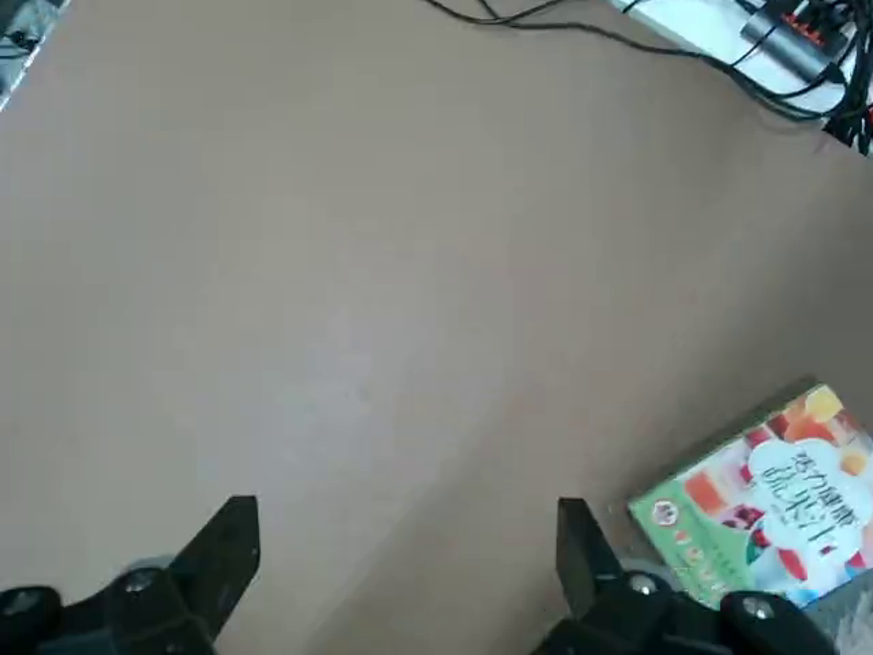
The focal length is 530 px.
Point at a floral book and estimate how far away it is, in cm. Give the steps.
Pixel: (765, 505)
Opposite edges: (724, 439), (830, 590)
Span in pixels = √((830 - 724)² + (590 - 439)²) = 184 px
Actual span ≈ 17.8 cm
Depth = focal length × actual span / span in pixels = 530 × 17.8 / 184 = 51.3 cm
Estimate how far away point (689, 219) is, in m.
0.574
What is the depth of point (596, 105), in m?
0.593
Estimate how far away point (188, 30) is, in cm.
66.7
